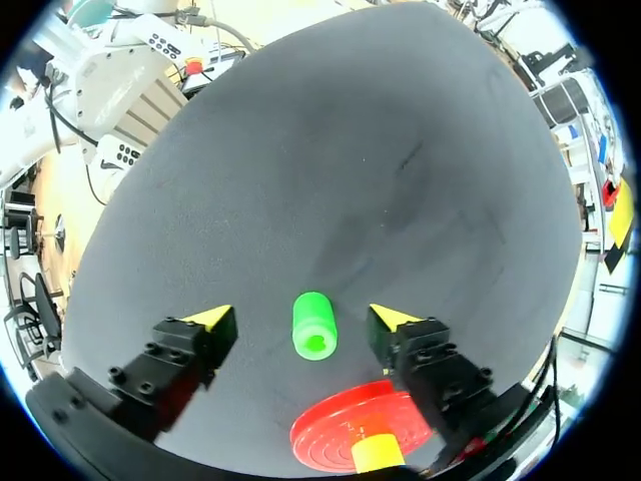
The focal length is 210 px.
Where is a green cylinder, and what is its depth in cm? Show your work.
Position in the image: (314, 335)
Edge pixels: (292, 326), (336, 326)
Size in pixels = 336 - 292 = 44 px
True size ≈ 2.3 cm
Depth = focal length * true size / size in pixels = 210 * 2.3 / 44 = 11.0 cm
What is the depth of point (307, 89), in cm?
15.6
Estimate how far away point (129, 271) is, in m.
0.16
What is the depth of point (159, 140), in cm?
16.1
